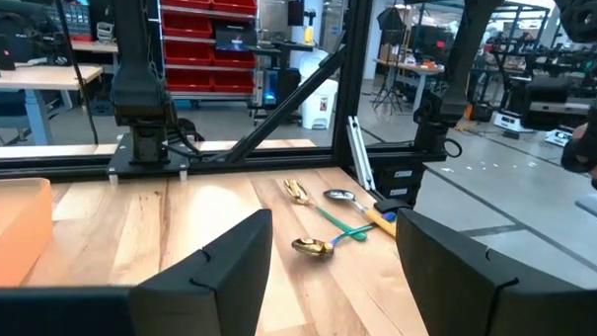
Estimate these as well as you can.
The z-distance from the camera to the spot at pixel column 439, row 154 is 72.9 cm.
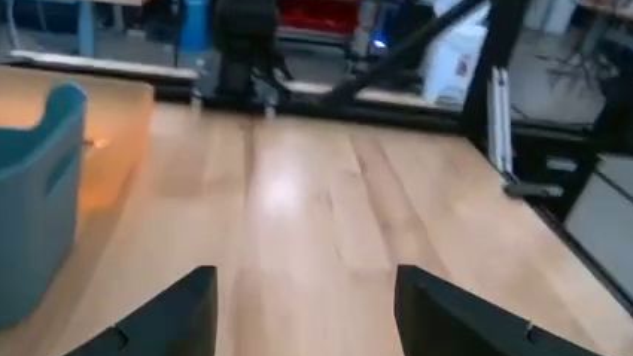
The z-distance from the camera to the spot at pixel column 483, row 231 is 51.0 cm.
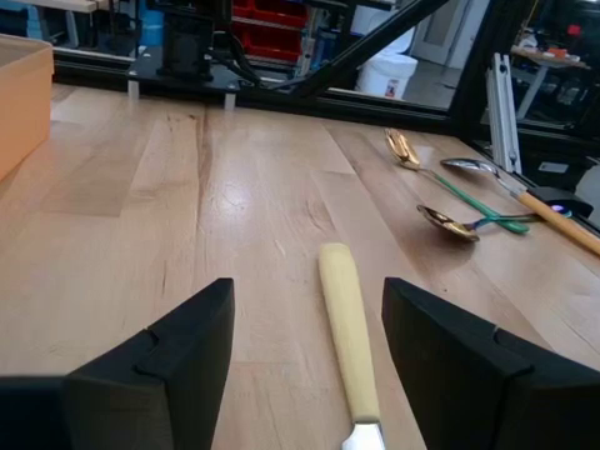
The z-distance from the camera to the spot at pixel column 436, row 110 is 57.0 cm.
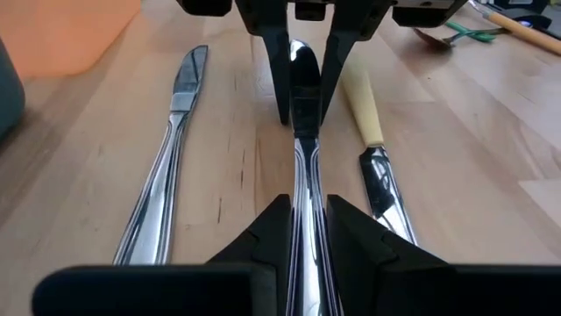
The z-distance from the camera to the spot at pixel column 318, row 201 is 13.7 cm.
